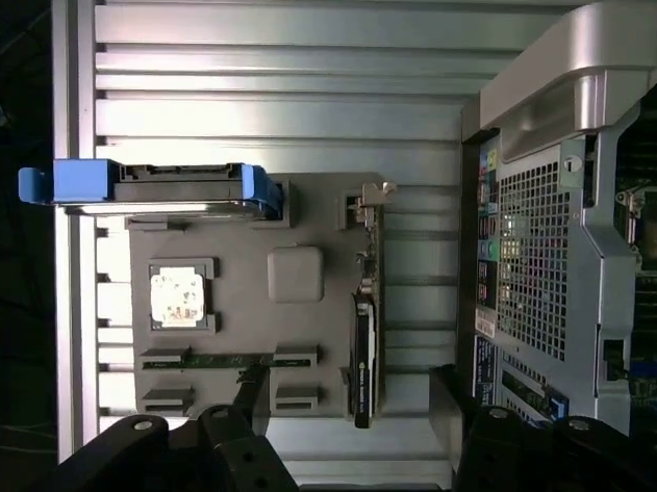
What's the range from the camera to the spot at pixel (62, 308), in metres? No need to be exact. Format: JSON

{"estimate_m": 0.36}

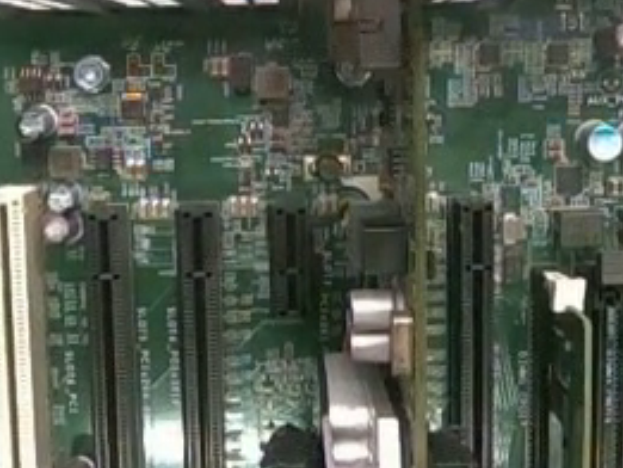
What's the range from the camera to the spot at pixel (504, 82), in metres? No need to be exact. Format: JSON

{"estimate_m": 0.21}

